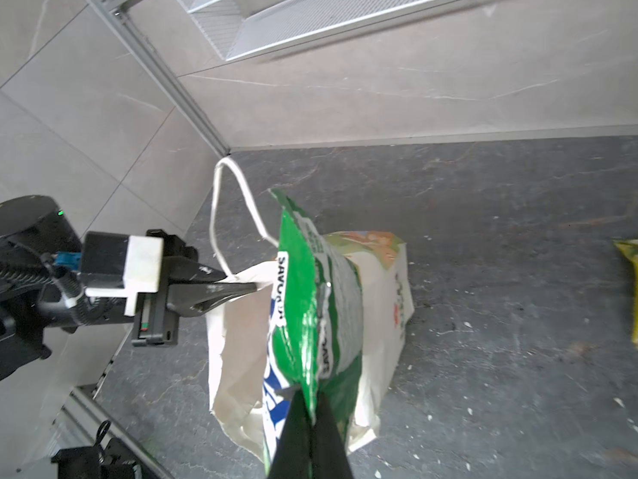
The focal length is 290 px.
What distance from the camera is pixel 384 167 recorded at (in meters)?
0.626

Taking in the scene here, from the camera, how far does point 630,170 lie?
440mm

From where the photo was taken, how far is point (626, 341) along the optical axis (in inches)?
13.86

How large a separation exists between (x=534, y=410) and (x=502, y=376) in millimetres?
43

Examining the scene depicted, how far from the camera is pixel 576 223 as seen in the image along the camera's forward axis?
0.433 m

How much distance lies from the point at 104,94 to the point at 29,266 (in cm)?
61.8

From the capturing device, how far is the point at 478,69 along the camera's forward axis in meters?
0.497

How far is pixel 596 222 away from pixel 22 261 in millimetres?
666

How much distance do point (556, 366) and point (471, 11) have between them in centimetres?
47.5

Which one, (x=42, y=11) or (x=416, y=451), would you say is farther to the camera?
(x=42, y=11)

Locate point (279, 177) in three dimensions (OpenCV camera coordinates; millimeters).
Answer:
(-106, -152, 754)

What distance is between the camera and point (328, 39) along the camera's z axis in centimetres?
54.7

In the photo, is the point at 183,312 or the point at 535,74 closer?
the point at 183,312

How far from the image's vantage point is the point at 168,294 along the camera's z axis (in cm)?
25.7

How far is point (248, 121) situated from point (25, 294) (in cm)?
67.4

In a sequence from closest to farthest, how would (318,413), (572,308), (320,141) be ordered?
(318,413)
(572,308)
(320,141)

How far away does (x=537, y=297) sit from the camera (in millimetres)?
407

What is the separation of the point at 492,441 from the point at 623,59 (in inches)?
20.50

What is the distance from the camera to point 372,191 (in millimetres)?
610

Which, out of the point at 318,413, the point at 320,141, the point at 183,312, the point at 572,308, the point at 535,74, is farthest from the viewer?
the point at 320,141

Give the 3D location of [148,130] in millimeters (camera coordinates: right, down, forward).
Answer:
(-458, -275, 764)

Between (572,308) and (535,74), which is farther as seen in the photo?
(535,74)

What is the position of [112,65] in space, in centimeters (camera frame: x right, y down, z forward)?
(-49.4, -39.0, 67.8)
